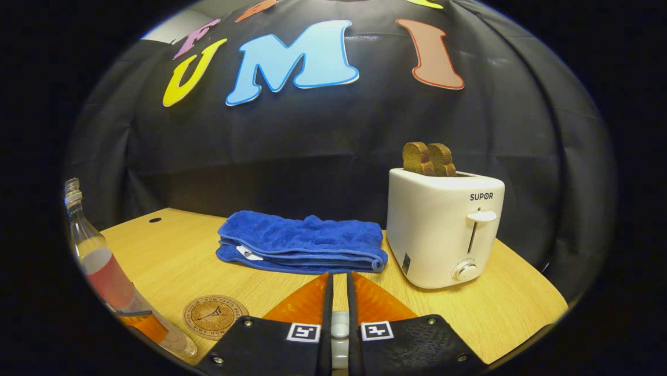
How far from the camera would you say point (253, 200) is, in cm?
About 44.4 cm.
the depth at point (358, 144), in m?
The camera is 0.383 m from point (358, 144).
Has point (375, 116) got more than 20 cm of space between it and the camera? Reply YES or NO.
YES
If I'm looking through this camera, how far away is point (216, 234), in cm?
Close to 37.0 cm.
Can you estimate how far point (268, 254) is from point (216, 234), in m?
About 0.208 m apart.
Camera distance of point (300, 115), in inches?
It's 15.0 in away.
